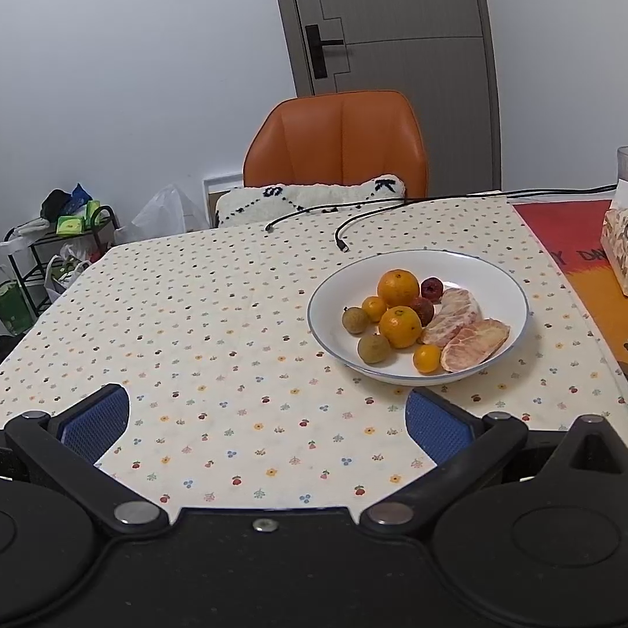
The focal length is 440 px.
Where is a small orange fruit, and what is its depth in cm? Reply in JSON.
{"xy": [399, 324], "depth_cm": 36.6}
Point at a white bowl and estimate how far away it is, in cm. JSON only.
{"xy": [502, 301], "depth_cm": 37.5}
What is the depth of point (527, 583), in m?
0.036
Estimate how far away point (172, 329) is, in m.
0.498
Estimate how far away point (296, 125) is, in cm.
107.0
